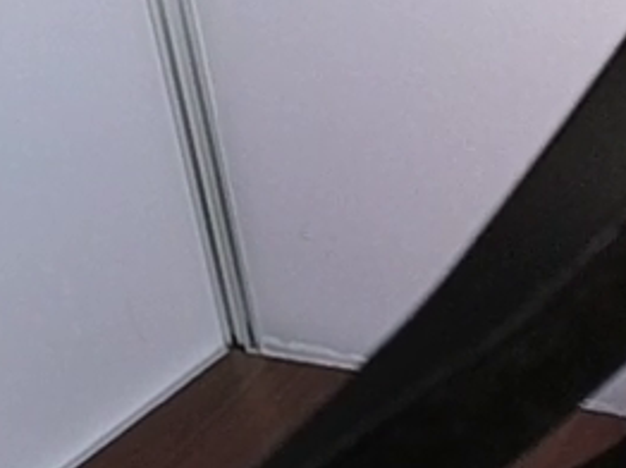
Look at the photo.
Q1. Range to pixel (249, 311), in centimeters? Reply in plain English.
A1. The depth at pixel (249, 311) is 91.6 cm.

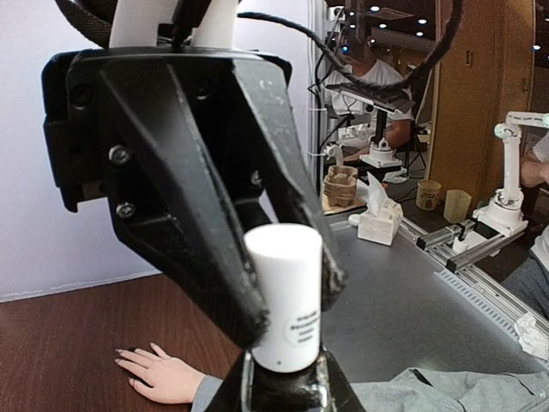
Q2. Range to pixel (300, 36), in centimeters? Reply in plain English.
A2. The depth at pixel (300, 36) is 59.3 cm.

